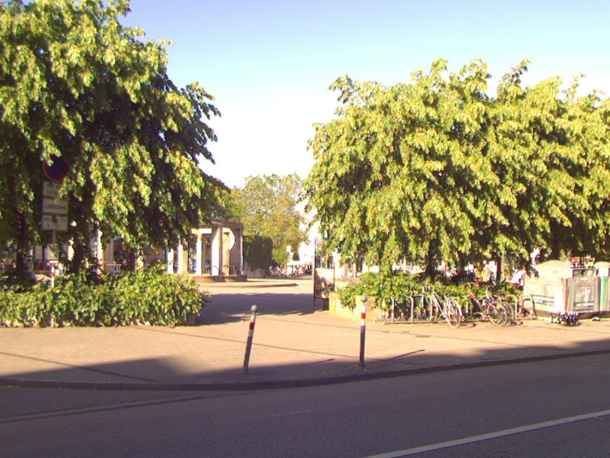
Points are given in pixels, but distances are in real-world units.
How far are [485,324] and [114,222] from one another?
913 cm

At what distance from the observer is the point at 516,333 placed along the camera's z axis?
539 inches

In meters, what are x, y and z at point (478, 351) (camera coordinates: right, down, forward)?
(3.06, 2.08, 10.85)

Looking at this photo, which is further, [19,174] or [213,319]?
[213,319]

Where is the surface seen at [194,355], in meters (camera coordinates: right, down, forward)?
(-1.76, 1.93, 9.50)

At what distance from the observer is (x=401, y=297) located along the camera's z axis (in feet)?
53.5

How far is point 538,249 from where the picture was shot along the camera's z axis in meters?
20.4

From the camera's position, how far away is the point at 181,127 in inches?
577

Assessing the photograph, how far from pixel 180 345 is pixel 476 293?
29.4 feet

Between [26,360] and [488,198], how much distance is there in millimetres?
12264

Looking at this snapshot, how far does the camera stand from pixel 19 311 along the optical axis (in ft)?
43.0

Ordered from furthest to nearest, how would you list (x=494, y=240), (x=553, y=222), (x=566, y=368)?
(x=553, y=222) → (x=494, y=240) → (x=566, y=368)

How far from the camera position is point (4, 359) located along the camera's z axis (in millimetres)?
8742

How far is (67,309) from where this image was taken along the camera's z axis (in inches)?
521

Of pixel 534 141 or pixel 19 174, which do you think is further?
pixel 534 141

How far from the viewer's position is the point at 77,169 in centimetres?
1298

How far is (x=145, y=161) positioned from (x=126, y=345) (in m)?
4.41

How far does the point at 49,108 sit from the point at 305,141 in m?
8.17

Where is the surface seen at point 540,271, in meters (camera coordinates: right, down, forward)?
(6.70, 1.17, 17.71)

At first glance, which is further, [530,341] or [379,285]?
[379,285]

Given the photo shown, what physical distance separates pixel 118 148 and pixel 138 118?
1.13 meters

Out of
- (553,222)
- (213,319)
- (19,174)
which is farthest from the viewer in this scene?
(553,222)

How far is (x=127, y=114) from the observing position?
13.6 meters
